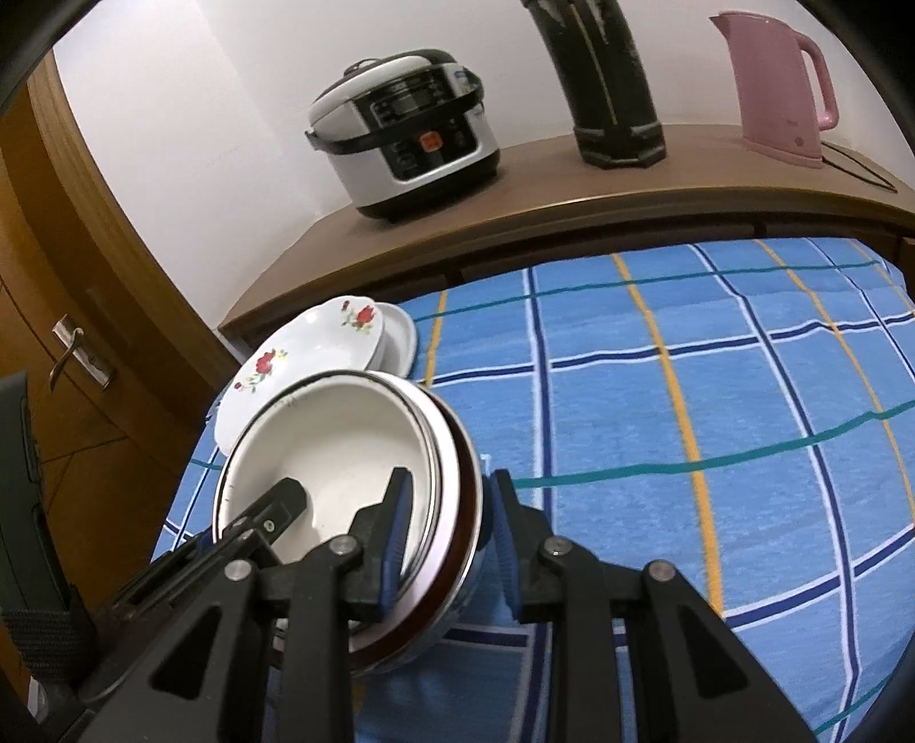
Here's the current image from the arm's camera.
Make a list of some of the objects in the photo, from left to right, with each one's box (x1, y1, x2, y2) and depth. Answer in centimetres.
white floral plate: [214, 296, 384, 456]; 30.2 cm
white black rice cooker: [306, 50, 500, 219]; 29.4 cm
white saucer: [369, 302, 418, 378]; 27.7 cm

